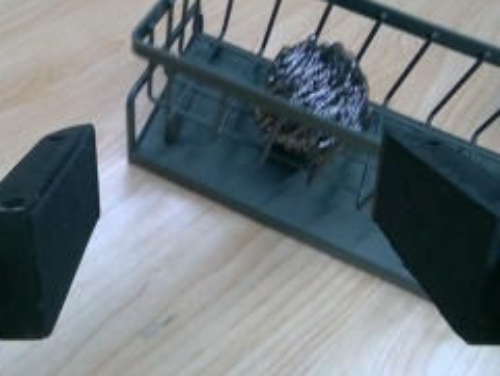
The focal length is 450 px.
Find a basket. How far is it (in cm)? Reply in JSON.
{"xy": [191, 96], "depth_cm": 27.9}
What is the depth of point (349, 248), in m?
0.251
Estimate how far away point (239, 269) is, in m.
0.251
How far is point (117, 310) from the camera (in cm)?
23.1
